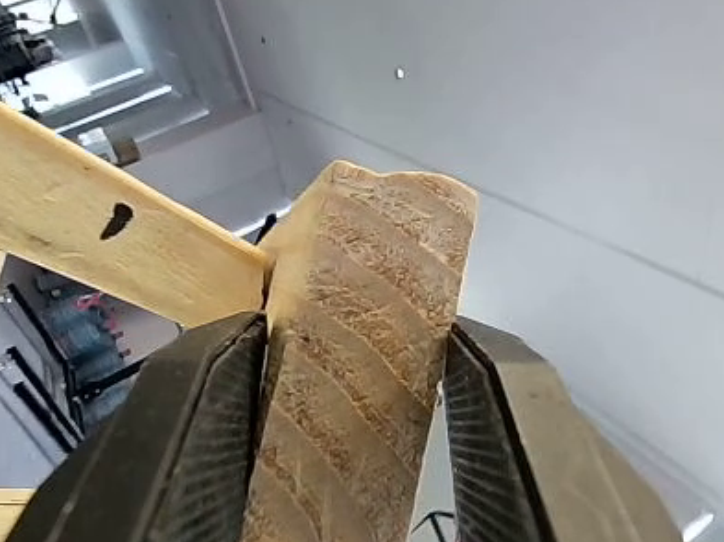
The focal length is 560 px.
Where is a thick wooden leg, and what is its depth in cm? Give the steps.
Location: (371, 249)
Edges: (268, 416), (421, 448)
Size in pixels = √((421 - 268)² + (448 - 416)²) = 156 px
True size ≈ 2.7 cm
Depth = focal length × true size / size in pixels = 560 × 2.7 / 156 = 9.7 cm
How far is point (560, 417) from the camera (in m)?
0.069
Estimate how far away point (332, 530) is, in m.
0.089
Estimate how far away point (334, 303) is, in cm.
9.5
